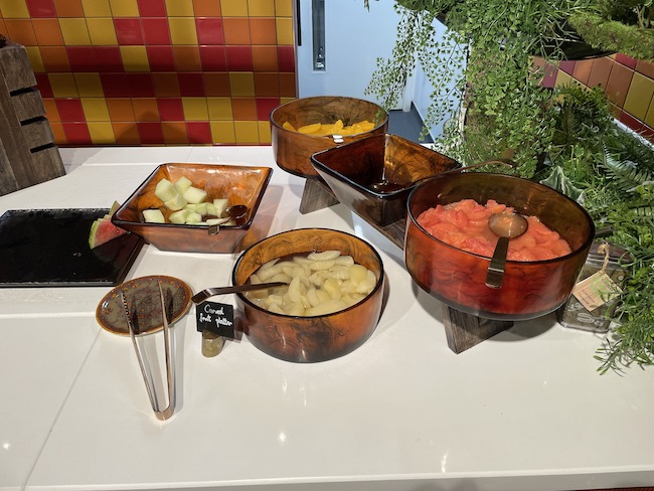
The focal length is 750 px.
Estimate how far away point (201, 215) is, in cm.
153.8
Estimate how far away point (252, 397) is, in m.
1.181
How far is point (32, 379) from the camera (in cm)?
121.9
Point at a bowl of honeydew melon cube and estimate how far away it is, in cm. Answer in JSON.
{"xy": [192, 205], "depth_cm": 156.1}
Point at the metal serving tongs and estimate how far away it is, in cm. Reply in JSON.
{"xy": [147, 368], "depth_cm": 123.0}
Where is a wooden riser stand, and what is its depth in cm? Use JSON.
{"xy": [394, 231], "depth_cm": 132.7}
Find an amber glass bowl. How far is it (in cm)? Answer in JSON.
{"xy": [473, 269], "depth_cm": 108.9}
